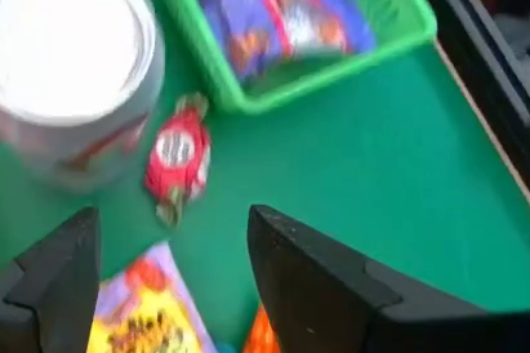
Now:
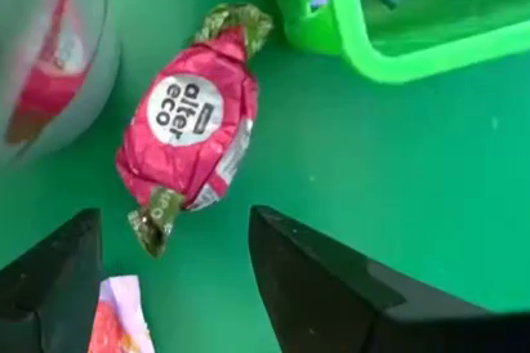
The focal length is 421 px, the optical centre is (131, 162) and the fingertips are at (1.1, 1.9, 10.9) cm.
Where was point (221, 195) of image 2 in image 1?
[202, 188]
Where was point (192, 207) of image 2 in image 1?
[189, 197]
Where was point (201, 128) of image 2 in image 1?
[185, 155]
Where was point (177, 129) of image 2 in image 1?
[173, 157]
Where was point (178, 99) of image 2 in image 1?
[171, 144]
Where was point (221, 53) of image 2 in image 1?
[187, 117]
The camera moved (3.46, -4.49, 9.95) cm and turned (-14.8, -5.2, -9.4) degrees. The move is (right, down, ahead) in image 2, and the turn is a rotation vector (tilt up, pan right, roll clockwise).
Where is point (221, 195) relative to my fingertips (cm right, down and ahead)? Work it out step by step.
Match in image 1: (202, 188)
Lens distortion: small
With the camera's turn undone = (202, 188) rotated by (14.8, 5.2, 9.4) degrees = (247, 93)
Shift in y = 93 − 195 = -102 px
Pixels from centre = 93 − 162 = -69 px
Depth = (focal length × move down − pixels from centre × move ahead) ÷ shift = (421 × (-4.49) − (-69) × 9.95) ÷ (-102) = (-1890.29 − (-686.55)) ÷ (-102) = -1203.74 ÷ (-102) = 11.8 cm
Right of the camera = (x − centre x) × depth ÷ focal length = (221 − 131) × 11.8 ÷ 421 = 2.5 cm
Down from the camera = (y − centre y) × depth ÷ focal length = (195 − 162) × 11.8 ÷ 421 = 0.9 cm
From the fingertips = (right, down, depth) − fingertips = (2.5, 0.9, 11.8) − (1.1, 1.9, 10.9) = (1.4, -1.0, 0.9) cm
Between the fingers? maybe
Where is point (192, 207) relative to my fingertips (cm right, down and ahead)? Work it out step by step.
Match in image 1: (189, 197)
Lens distortion: small
With the camera's turn undone = (189, 197) rotated by (14.8, 5.2, 9.4) degrees = (232, 100)
Shift in y = 100 − 207 = -107 px
Pixels from centre = 100 − 162 = -62 px
Depth = (focal length × move down − pixels from centre × move ahead) ÷ shift = (421 × (-4.49) − (-62) × 9.95) ÷ (-107) = (-1890.29 − (-616.9)) ÷ (-107) = -1273.39 ÷ (-107) = 11.9 cm
Right of the camera = (x − centre x) × depth ÷ focal length = (192 − 131) × 11.9 ÷ 421 = 1.7 cm
Down from the camera = (y − centre y) × depth ÷ focal length = (207 − 162) × 11.9 ÷ 421 = 1.3 cm
From the fingertips = (right, down, depth) − fingertips = (1.7, 1.3, 11.9) − (1.1, 1.9, 10.9) = (0.6, -0.6, 1.0) cm
Between the fingers? maybe
